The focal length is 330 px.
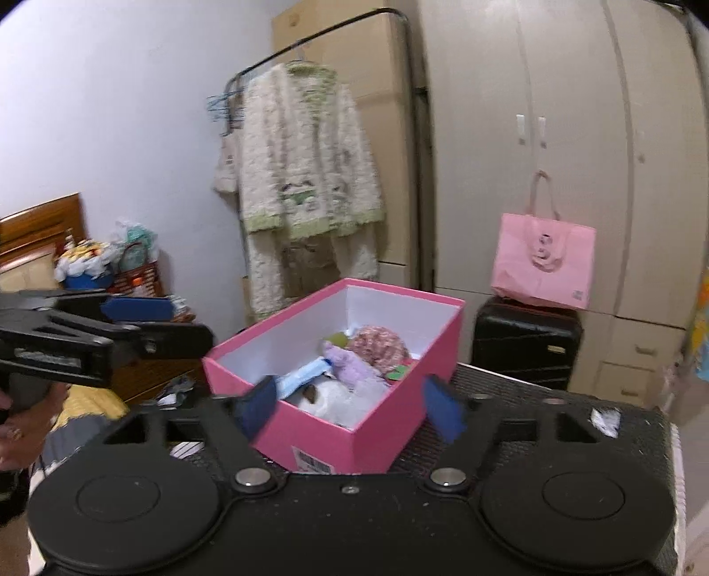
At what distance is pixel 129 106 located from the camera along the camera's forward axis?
0.99m

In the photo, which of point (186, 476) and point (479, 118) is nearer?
point (186, 476)

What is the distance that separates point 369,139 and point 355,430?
1.30 m

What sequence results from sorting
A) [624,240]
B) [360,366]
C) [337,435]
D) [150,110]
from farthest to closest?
[150,110] > [624,240] > [360,366] > [337,435]

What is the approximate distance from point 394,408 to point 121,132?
1490mm

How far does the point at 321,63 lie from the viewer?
4.004 feet

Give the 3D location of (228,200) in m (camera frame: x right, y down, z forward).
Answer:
(-0.606, -0.535, 1.523)

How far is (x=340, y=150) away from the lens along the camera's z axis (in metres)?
1.15

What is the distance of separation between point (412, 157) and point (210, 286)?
1128mm

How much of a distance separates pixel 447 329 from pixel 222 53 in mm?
1721

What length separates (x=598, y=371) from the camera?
3.182 ft

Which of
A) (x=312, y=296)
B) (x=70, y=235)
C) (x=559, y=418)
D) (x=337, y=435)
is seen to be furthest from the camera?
(x=70, y=235)

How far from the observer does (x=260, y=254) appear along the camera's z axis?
1.09m

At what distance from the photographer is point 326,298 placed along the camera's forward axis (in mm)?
513

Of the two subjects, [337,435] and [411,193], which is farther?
[411,193]

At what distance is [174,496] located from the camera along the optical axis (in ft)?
0.15

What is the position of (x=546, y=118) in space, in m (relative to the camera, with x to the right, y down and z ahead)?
(0.629, -0.603, 0.790)

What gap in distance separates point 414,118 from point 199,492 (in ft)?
4.48

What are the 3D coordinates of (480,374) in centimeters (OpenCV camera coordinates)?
(19.8, 10.1, 46.7)

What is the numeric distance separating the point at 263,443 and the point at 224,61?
5.708 ft

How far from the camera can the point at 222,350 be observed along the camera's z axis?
362 mm

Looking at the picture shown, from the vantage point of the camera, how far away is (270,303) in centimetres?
115.5

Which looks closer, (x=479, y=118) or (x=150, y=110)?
(x=479, y=118)
